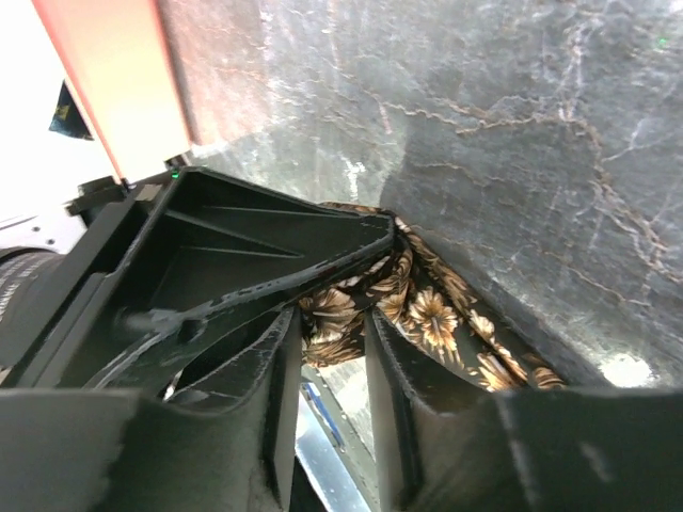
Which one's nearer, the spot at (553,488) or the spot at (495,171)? The spot at (553,488).
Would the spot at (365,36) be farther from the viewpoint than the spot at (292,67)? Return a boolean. False
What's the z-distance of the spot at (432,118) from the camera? 0.119 m.
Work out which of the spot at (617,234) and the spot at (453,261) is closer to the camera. The spot at (617,234).
